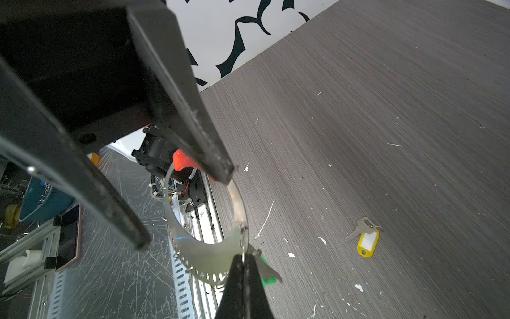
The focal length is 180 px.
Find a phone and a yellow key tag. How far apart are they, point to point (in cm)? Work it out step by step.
Phone: at (68, 255), depth ~ 49.8 cm
Yellow key tag: at (367, 244), depth ~ 28.9 cm
Gap across the image ~ 70.1 cm
Depth gap = 49.8 - 28.9 = 20.9 cm
Distance = sqrt(gap across the image**2 + depth gap**2) = sqrt(70.1**2 + 20.9**2) = 73.1 cm
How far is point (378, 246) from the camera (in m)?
0.285
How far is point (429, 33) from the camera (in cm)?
39.4
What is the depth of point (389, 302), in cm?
25.7
